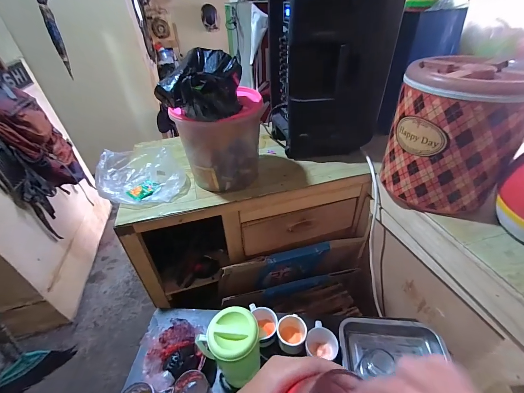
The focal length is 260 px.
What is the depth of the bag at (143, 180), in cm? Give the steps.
Edge pixels: (95, 184), (189, 178)
Real size ~ 29.5 cm
Apparent size = sqrt((189 - 95)**2 + (184 - 178)**2) = 94 px
Depth = focal length * real size / apparent size = 260 * 29.5 / 94 = 81.6 cm
